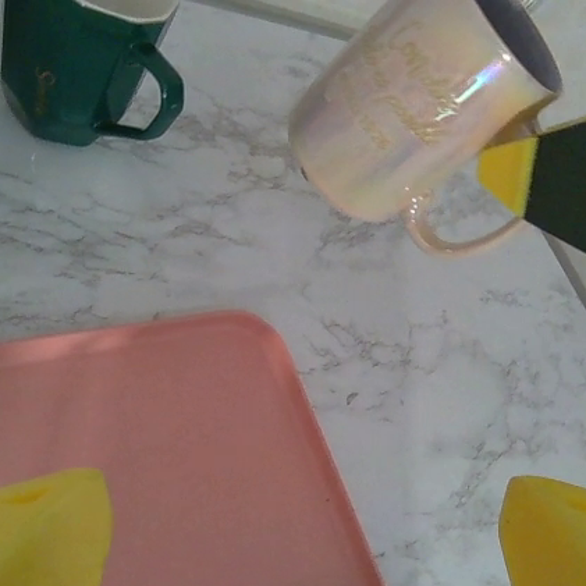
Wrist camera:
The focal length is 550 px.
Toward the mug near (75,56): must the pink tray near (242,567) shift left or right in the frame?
left
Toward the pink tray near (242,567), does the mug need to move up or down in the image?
down
